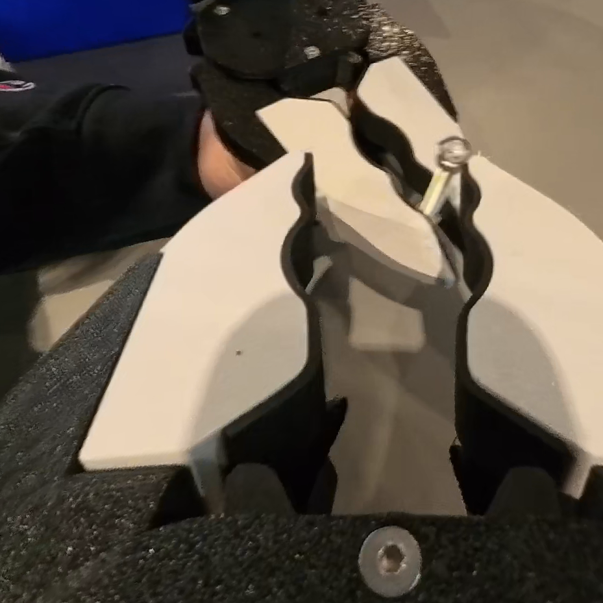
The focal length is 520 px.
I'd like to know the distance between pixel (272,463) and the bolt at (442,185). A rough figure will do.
11 centimetres.
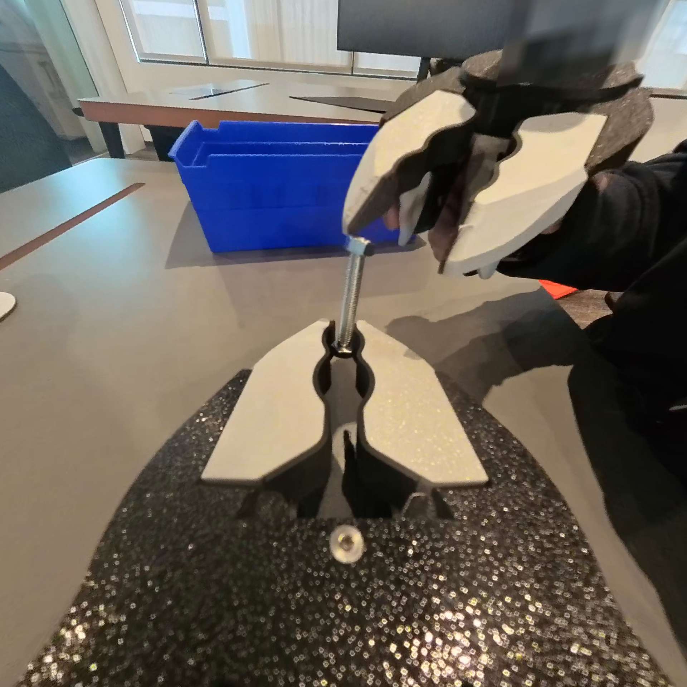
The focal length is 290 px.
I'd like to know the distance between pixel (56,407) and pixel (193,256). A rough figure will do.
21 centimetres.
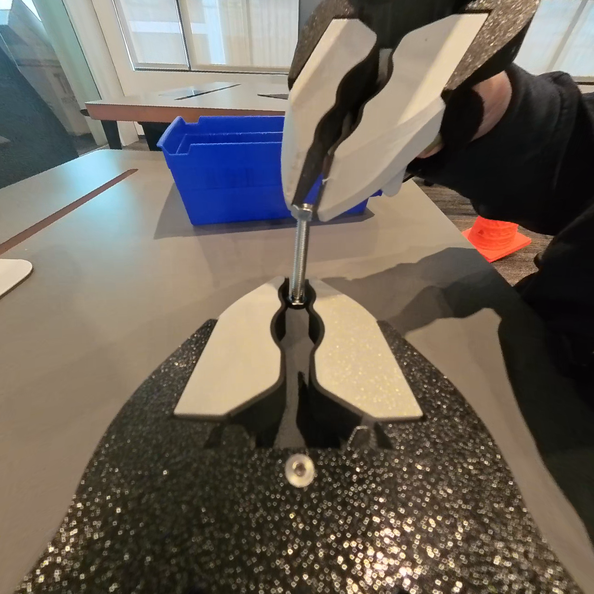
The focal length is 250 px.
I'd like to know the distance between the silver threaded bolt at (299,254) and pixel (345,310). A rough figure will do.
3 centimetres.
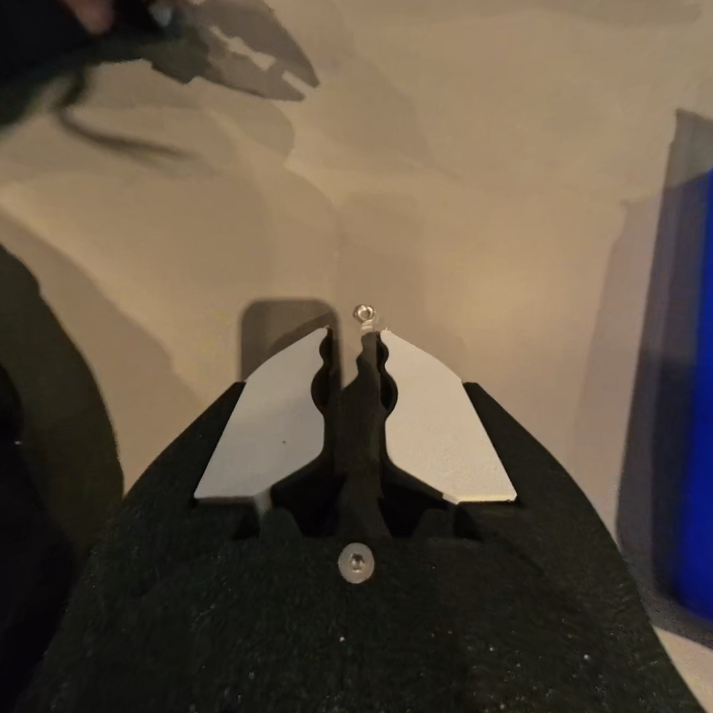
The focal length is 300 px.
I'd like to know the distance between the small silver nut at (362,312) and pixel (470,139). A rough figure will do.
14 centimetres.
